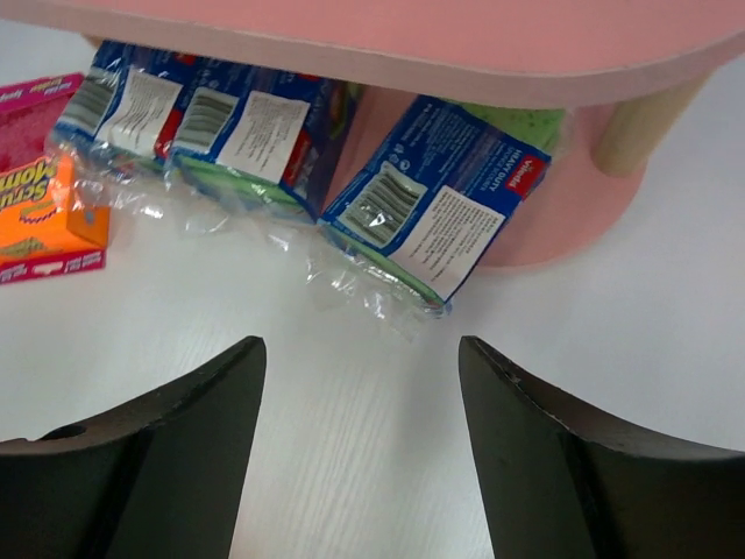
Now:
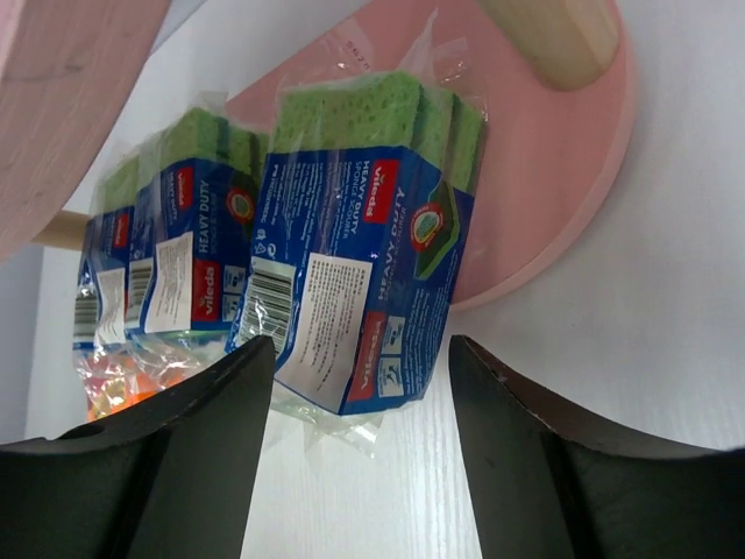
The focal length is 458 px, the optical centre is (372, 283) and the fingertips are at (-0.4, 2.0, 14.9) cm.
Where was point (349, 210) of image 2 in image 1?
[492, 173]
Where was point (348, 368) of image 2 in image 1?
[460, 276]
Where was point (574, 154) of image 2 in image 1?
[594, 212]
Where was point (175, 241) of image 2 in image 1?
[281, 100]
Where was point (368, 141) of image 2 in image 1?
[523, 137]
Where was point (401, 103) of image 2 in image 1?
[555, 127]
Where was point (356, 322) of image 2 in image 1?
[478, 249]
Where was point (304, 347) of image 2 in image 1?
[415, 247]
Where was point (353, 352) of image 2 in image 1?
[468, 267]
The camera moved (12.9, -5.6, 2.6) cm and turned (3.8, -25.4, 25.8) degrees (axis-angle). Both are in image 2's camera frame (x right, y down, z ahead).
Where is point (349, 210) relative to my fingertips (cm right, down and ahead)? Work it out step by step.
Match in image 1: (492, 173)
Lens distortion: small
Without the rotation = (492, 173) rotated by (-3.8, 25.4, -25.8) degrees = (669, 83)
Parallax in x = 669 - 349 = 320 px
Pixels from centre = 669 - 372 = 297 px
Depth = (focal length * move right - pixels from centre * move ahead) / parallax = (458 * 12.9 - 297 * 2.6) / 320 = (5908.2 - 772.2) / 320 = 5136 / 320 = 16.1 cm
Right of the camera = (x - centre x) * depth / focal length = (349 - 372) * 16.1 / 458 = -0.8 cm
Down from the camera = (y - centre y) * depth / focal length = (210 - 283) * 16.1 / 458 = -2.6 cm
Offset = (right, down, depth) - fingertips = (-0.8, -2.6, 16.1) - (-0.4, 2.0, 14.9) = (-0.4, -4.6, 1.2) cm
If I closed now, would that point be between the fingertips? no
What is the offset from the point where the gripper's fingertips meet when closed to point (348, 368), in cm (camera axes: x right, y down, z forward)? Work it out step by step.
Match in image 1: (460, 276)
Lens distortion: small
Without the rotation = (460, 276) rotated by (-3.8, 25.4, -25.8) degrees = (691, 210)
Parallax in x = 691 - 348 = 343 px
Pixels from centre = 691 - 372 = 319 px
Depth = (focal length * move right - pixels from centre * move ahead) / parallax = (458 * 12.9 - 319 * 2.6) / 343 = (5908.2 - 829.4) / 343 = 5078.8 / 343 = 14.8 cm
Right of the camera = (x - centre x) * depth / focal length = (348 - 372) * 14.8 / 458 = -0.8 cm
Down from the camera = (y - centre y) * depth / focal length = (368 - 283) * 14.8 / 458 = 2.7 cm
Offset = (right, down, depth) - fingertips = (-0.8, 2.7, 14.8) - (-0.4, 2.0, 14.9) = (-0.4, 0.7, -0.1) cm
If I closed now, would that point be between the fingertips? yes
